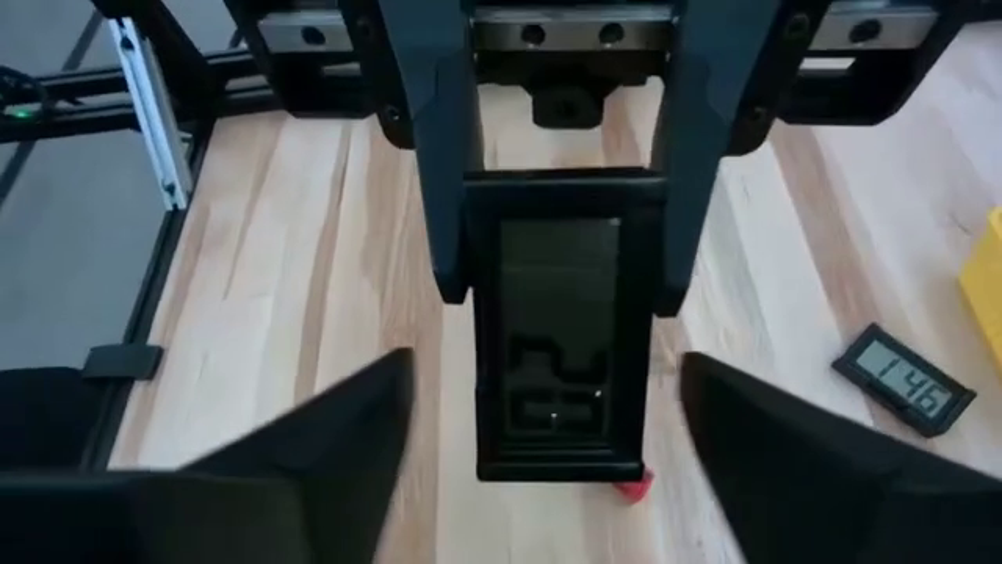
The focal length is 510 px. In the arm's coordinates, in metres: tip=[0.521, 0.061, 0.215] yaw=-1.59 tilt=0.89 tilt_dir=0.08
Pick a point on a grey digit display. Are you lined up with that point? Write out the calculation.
Grey digit display: at (905, 381)
Going straight down, the gripper lands at: (549, 371)
Gap right in the picture ≈ 0.204 m
Gap up in the picture ≈ 0.061 m
Picture right, in the arm's axes = (cos(yaw), sin(yaw)) = (cos(-1.59), sin(-1.59)) = (-0.019, -1.000)
Picture up, in the arm's axes = (-sin(yaw), cos(yaw)) = (1.000, -0.019)
Move = gap right × picture right + gap up × picture up = 0.204 × (-0.019, -1.000) + 0.061 × (1.000, -0.019) = (0.057, -0.205) m
New position = tip + move = (0.521, 0.061) + (0.057, -0.205) = (0.578, -0.144) m
Length of the move = √(0.057² + (-0.205)²) = 0.213 m
Lined up (within 0.02 m)? 0.213 ≥ 0.02, so no
